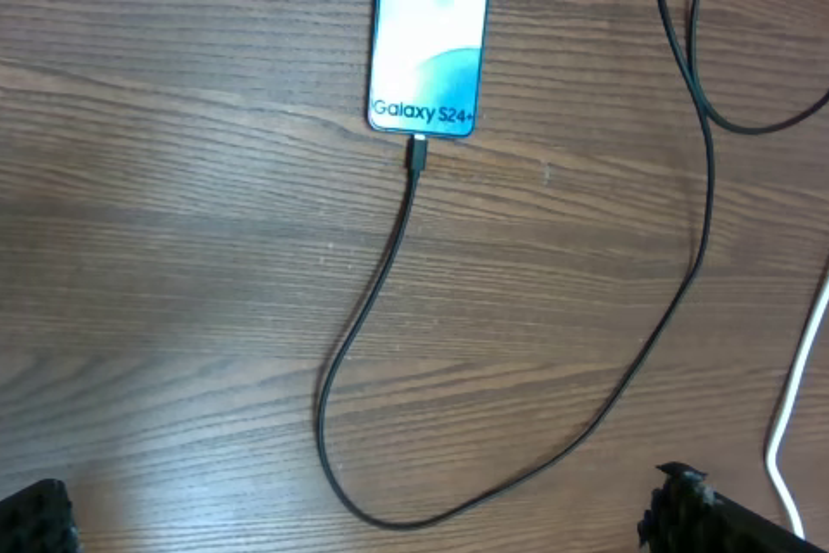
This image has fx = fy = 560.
Prompt: How far left/right, up/down and in/out from the fingertips is the phone?
Response: right: 2.1 inches, up: 3.0 inches, forward: 12.7 inches

